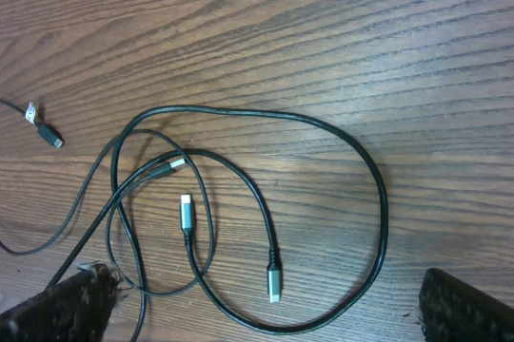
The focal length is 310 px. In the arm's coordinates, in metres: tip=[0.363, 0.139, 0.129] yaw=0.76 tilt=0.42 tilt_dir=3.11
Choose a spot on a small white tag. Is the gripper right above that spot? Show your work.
Small white tag: at (30, 113)
Spot straight below the gripper: (329, 194)
Gap right in the image ≈ -0.288 m
Gap up in the image ≈ 0.058 m
Image right, in the arm's axes = (cos(yaw), sin(yaw)) = (cos(0.76), sin(0.76)) = (0.725, 0.689)
Image up, in the arm's axes = (-sin(yaw), cos(yaw)) = (-0.689, 0.725)
Move = gap right × image right + gap up × image up = -0.288 × (0.725, 0.689) + 0.058 × (-0.689, 0.725) = (-0.249, -0.156) m
Goal = tip + move = (0.363, 0.139) + (-0.249, -0.156) = (0.114, -0.017) m
Length of the move = √((-0.249)² + (-0.156)²) = 0.294 m
Lined up (within 0.02 m)? 0.294 ≥ 0.02, so no
